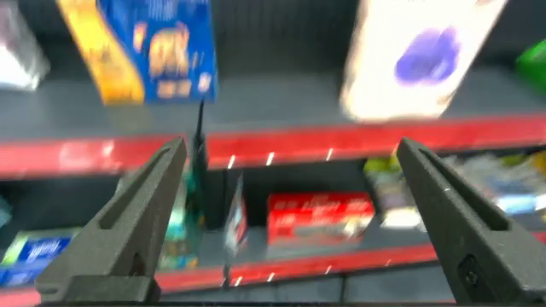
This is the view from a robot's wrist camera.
What would a ruler say the red box is, lengthwise (millimeters)? A rough figure will do. Tell me briefly.
That's around 237 millimeters.
what depth is the red box at
Give it in millimeters. A rough figure will do. Tell me briefly.
623 millimeters, roughly.
